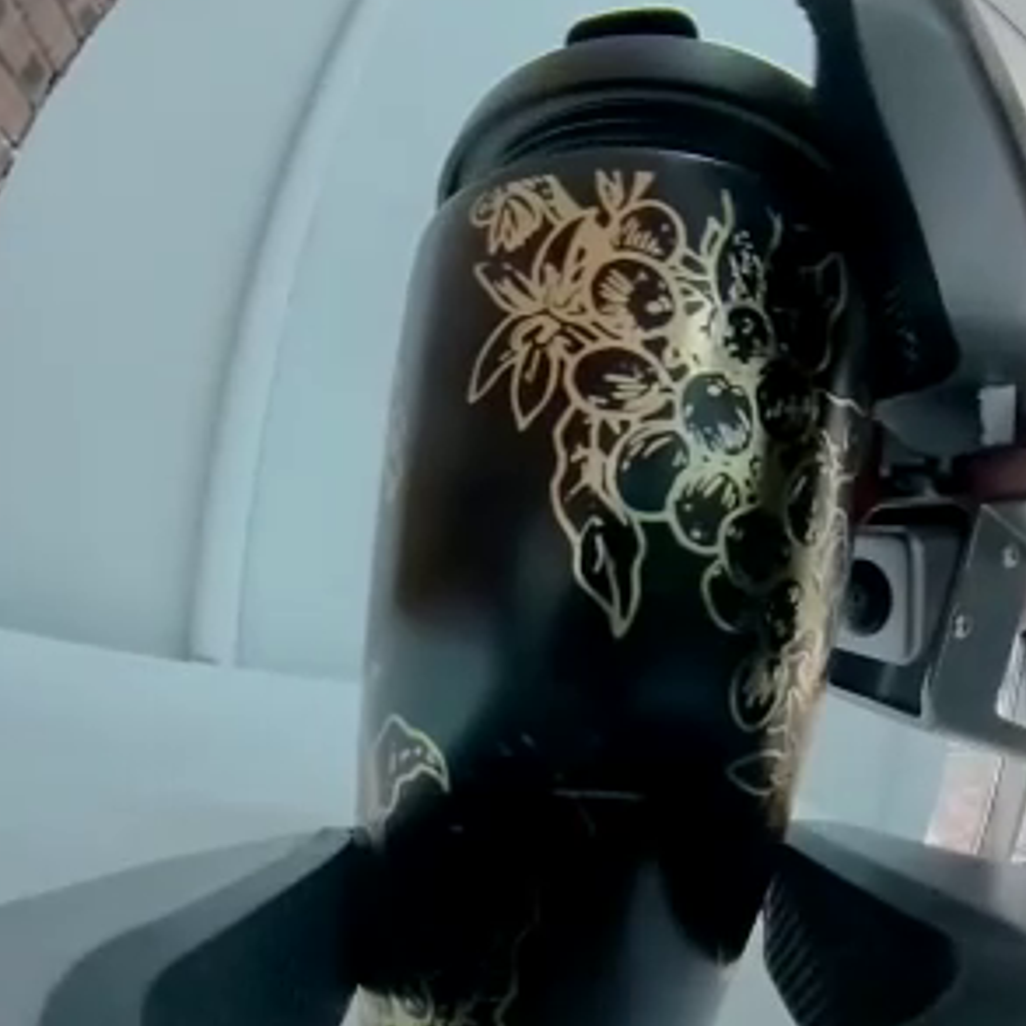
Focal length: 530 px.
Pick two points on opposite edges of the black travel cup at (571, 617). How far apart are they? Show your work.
True size ≈ 7.8 cm
Opposite edges: (373, 595), (829, 647)
Size in pixels = √((829 - 373)² + (647 - 595)²) = 459 px
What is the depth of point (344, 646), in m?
0.48
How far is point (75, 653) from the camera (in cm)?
33.5
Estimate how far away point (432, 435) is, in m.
0.08
